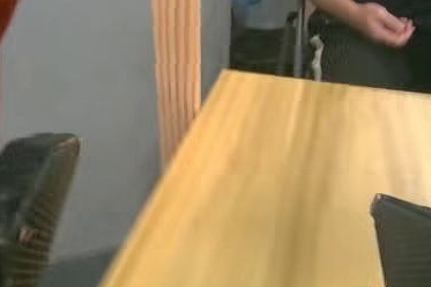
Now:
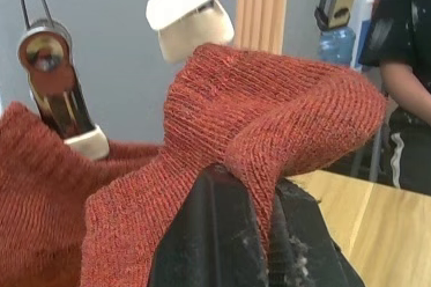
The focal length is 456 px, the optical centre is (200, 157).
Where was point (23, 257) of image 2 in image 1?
moved
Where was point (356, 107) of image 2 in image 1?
moved
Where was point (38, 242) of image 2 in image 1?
moved
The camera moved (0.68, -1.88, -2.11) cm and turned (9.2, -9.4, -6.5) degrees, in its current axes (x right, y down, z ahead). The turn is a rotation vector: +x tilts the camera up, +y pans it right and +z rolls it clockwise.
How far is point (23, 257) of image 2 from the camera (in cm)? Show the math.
Match in image 1: it moved, so can't triangulate
Depth ≈ 13.3 cm
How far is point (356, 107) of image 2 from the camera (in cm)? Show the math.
Match in image 1: it moved, so can't triangulate
Depth ≈ 9.1 cm
